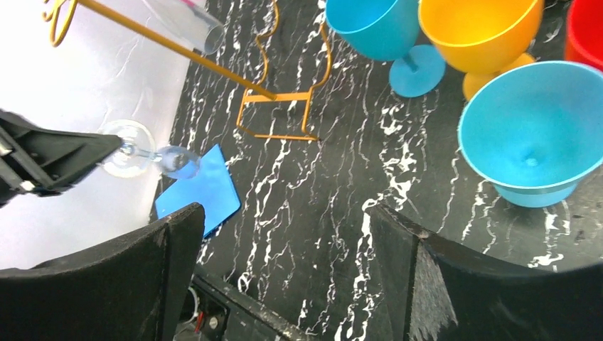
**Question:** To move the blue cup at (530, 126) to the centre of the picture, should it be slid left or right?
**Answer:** left

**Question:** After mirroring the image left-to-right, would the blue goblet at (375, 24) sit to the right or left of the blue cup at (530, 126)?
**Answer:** right

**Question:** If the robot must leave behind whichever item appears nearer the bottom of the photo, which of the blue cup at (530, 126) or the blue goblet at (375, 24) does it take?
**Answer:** the blue goblet

